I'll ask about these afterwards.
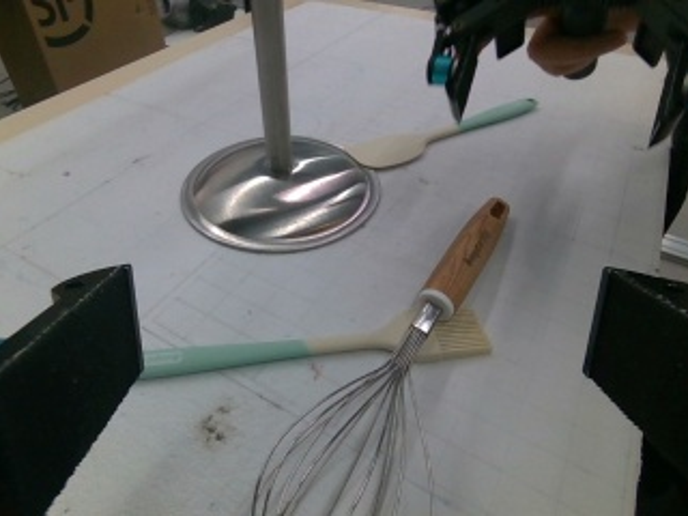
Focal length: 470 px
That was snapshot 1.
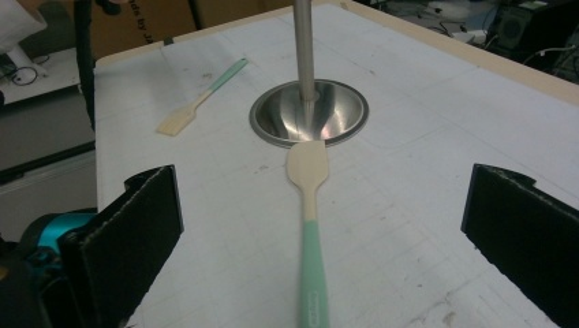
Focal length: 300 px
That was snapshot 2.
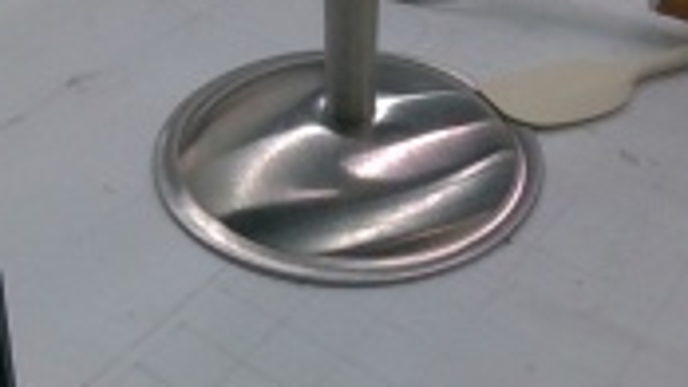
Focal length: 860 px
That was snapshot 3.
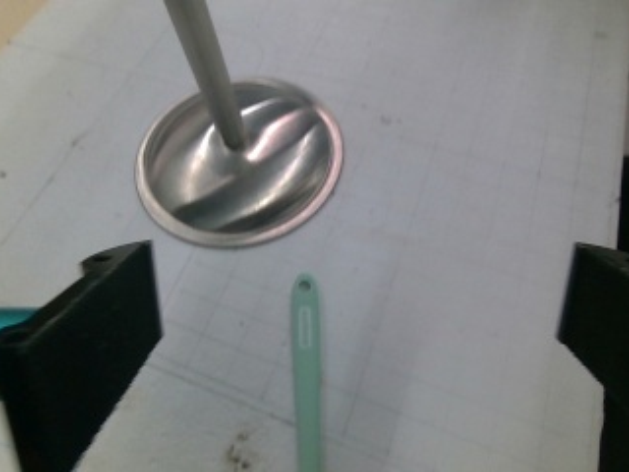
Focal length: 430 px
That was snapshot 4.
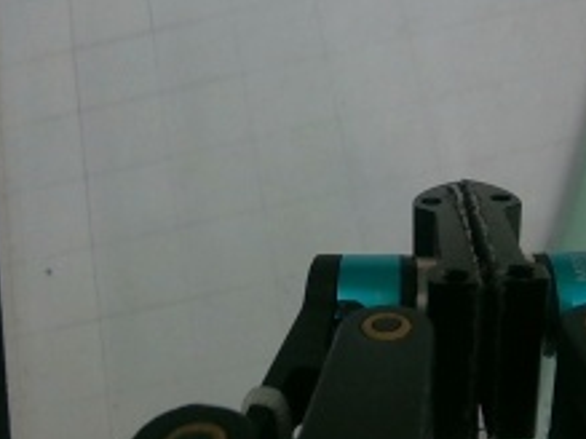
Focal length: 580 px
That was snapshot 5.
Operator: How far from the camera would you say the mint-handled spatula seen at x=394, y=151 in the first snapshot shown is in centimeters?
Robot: 38.8
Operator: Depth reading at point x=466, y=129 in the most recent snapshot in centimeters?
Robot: 14.6
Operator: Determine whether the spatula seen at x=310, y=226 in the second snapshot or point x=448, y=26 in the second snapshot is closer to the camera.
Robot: spatula seen at x=310, y=226 in the second snapshot
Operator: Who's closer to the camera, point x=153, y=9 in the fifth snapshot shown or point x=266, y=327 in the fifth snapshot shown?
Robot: point x=266, y=327 in the fifth snapshot shown
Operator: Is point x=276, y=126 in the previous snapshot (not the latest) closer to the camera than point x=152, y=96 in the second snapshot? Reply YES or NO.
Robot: YES
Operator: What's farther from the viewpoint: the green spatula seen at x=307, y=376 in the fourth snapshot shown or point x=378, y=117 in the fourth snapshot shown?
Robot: point x=378, y=117 in the fourth snapshot shown
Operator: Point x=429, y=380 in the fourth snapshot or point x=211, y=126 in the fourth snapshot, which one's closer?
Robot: point x=429, y=380 in the fourth snapshot
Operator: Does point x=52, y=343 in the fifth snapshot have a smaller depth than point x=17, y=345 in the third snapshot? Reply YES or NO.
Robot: YES
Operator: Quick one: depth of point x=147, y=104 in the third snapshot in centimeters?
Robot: 36.0
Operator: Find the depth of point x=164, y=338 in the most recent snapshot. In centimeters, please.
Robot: 15.5
